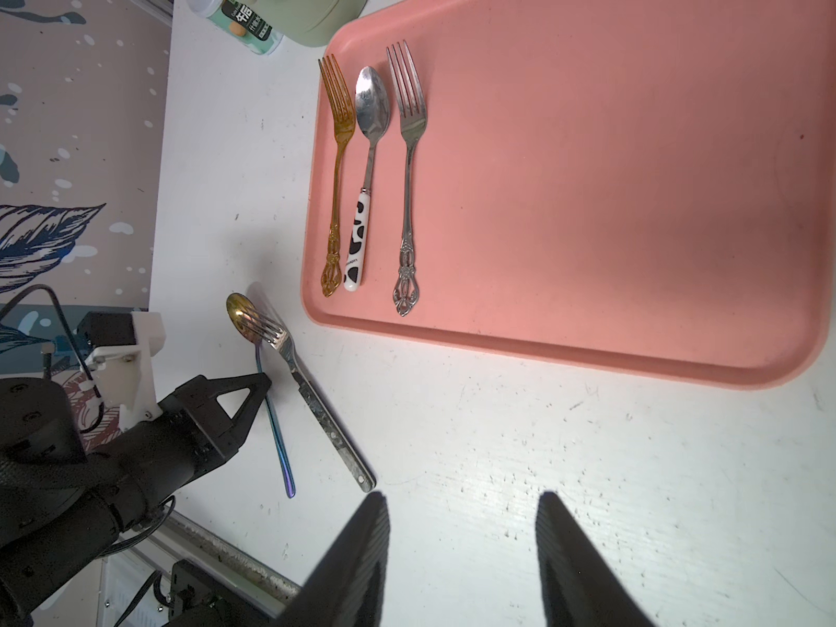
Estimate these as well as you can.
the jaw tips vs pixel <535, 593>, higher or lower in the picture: higher
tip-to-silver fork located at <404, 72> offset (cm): left 5.0 / up 12.3 / forward 29.3
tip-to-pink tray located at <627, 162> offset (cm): right 10.7 / up 6.6 / forward 18.2
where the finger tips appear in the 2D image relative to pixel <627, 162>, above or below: below
